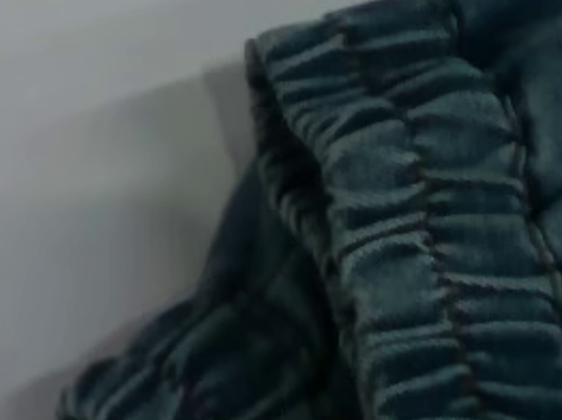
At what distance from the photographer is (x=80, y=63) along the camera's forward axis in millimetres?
280

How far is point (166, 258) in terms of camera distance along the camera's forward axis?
0.27m

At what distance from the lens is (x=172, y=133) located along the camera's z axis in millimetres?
277

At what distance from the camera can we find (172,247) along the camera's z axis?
26.6cm

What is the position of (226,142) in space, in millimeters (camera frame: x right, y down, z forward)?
(-12, -14, 279)

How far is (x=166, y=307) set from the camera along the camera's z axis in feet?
0.84

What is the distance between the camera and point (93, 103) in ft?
0.91

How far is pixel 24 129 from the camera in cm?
27.0

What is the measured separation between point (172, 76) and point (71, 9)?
2.7cm

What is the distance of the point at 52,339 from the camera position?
252mm

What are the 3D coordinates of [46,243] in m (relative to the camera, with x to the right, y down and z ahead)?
(-0.047, 0.007, 0.260)

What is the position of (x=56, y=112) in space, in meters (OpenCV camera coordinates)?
(-0.047, -0.021, 0.274)

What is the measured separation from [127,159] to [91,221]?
0.055 feet

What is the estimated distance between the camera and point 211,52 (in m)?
0.29
